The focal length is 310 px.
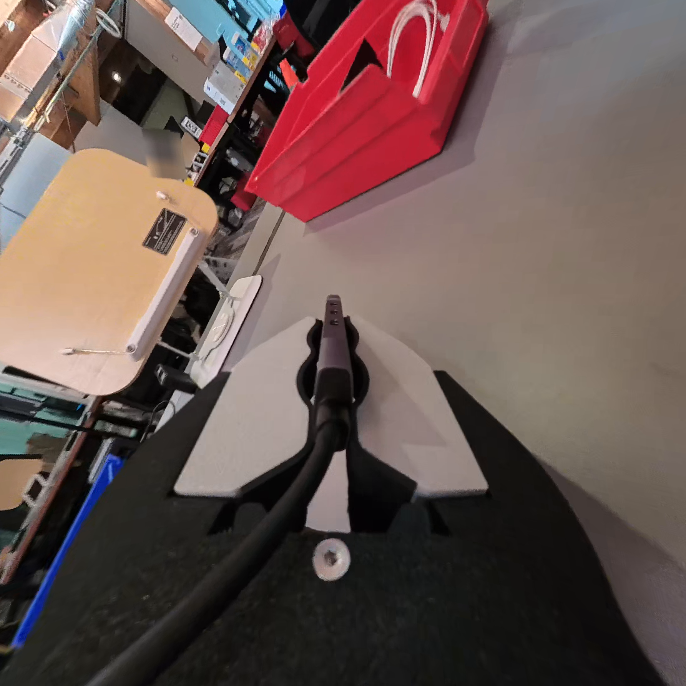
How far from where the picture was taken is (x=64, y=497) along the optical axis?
6.326ft

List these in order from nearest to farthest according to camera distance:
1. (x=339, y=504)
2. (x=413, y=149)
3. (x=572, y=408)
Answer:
1. (x=572, y=408)
2. (x=339, y=504)
3. (x=413, y=149)

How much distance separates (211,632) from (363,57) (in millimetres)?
545

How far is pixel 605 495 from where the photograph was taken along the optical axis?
0.13m

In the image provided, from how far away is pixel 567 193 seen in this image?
193mm

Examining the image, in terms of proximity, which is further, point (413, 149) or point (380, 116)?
point (413, 149)

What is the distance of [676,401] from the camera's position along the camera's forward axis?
0.403 ft

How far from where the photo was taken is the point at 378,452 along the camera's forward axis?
0.230 ft

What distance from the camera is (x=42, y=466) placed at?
6.927 ft

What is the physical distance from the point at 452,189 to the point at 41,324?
1.770ft

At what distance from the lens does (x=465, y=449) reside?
7.1cm

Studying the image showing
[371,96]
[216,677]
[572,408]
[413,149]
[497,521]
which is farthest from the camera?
[413,149]

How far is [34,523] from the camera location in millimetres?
1745

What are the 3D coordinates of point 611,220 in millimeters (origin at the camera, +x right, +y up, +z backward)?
(143, 65, -168)

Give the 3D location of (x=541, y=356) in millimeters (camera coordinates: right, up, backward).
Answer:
(104, -7, -165)

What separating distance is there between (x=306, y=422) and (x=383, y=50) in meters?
0.52

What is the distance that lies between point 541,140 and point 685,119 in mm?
77

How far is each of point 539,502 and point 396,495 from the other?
1.08 inches

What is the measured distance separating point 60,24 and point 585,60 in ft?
21.60

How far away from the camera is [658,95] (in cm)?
17.7

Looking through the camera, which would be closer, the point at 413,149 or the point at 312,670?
the point at 312,670

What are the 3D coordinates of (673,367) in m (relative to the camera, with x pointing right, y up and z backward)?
(0.134, -0.010, -0.127)

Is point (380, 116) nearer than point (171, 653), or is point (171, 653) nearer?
point (171, 653)
